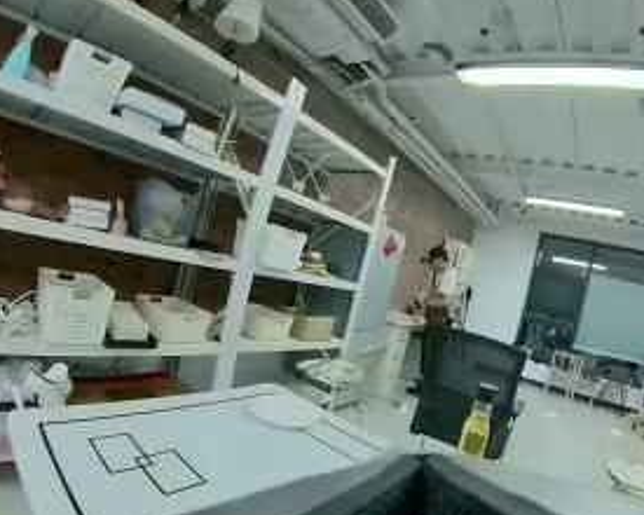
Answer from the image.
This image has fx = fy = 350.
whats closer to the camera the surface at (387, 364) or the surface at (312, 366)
The surface at (312, 366).
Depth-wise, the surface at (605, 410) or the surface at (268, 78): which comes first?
The surface at (268, 78).
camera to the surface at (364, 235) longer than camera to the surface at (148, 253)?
Yes.
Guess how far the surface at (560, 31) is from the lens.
1.73 m.
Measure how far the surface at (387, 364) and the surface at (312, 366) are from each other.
1.37 m.
